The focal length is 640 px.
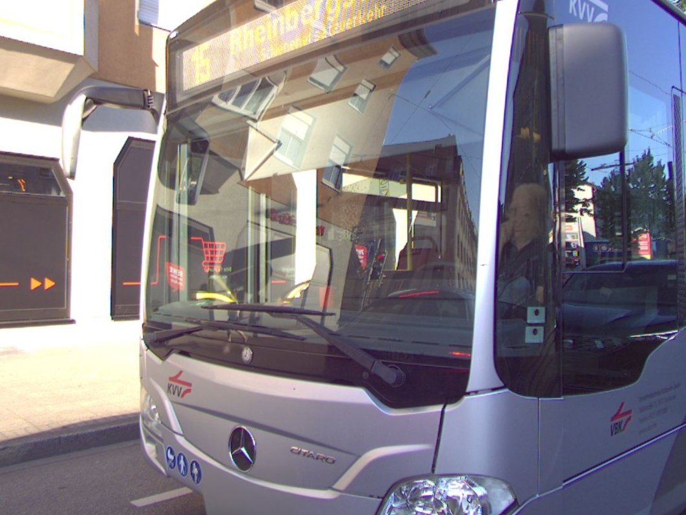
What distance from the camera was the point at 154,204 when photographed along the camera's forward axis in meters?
3.81

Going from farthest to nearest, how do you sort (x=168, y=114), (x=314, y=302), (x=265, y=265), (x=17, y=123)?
(x=17, y=123) → (x=265, y=265) → (x=168, y=114) → (x=314, y=302)

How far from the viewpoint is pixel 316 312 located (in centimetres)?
310

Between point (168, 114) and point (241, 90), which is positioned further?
point (168, 114)

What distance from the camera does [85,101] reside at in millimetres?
3616

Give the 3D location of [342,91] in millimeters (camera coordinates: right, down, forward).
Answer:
(-9, -765, 3125)

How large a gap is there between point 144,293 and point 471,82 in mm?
2253

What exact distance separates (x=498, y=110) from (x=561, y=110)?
256 mm

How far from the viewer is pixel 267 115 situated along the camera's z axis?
3436mm

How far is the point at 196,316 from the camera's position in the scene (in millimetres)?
3256

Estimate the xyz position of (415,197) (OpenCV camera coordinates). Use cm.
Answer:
(49, -41, 466)

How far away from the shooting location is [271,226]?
15.6 feet

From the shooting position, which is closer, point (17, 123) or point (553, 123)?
point (553, 123)

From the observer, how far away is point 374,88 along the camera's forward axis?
3.01 m

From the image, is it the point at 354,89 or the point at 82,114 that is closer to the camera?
the point at 354,89

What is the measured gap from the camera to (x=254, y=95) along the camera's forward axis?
3300 millimetres

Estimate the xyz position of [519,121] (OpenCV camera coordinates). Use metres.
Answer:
(0.60, -0.46, 2.37)

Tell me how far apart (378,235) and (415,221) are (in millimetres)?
1155

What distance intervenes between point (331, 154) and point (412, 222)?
1.58 meters

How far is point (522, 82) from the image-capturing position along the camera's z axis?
2.59m

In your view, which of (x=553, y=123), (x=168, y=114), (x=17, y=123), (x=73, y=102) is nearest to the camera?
(x=553, y=123)

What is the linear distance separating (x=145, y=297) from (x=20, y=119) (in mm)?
6477

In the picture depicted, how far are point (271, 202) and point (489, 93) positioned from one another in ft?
8.35
